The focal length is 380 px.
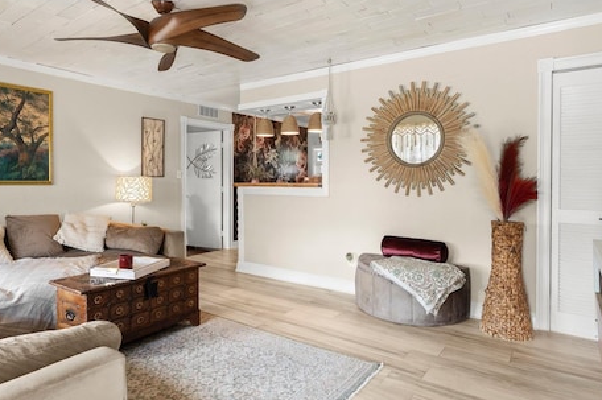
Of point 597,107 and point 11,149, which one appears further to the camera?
point 11,149

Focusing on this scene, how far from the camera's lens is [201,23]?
6.98 ft

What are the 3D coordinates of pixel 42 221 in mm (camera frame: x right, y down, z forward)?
(-2544, 204, 3568)

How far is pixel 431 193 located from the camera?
3.56 metres

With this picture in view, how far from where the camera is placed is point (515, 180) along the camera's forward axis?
9.72 feet

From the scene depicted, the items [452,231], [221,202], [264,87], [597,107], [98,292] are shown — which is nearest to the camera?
[98,292]

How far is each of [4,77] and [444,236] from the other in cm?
456

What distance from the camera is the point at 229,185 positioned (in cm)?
626

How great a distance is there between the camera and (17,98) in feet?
12.1

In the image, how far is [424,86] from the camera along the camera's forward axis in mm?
3538

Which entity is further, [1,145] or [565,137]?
[1,145]

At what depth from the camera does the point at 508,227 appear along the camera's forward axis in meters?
2.98

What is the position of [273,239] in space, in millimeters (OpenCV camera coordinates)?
(-344, 473, 4617)

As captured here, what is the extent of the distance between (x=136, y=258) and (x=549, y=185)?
3.29 meters

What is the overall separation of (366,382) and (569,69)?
2.75m

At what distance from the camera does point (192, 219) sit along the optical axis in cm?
665

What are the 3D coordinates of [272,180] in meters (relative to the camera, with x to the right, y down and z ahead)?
(-0.54, -0.37, 6.91)

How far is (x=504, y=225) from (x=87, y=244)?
12.2ft

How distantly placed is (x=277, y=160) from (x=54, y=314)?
4872 mm

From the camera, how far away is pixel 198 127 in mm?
6266

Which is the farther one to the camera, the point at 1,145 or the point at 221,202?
the point at 221,202

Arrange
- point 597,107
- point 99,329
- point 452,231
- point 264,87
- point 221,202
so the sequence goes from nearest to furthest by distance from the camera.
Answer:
point 99,329 < point 597,107 < point 452,231 < point 264,87 < point 221,202

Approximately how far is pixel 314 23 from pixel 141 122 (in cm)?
299
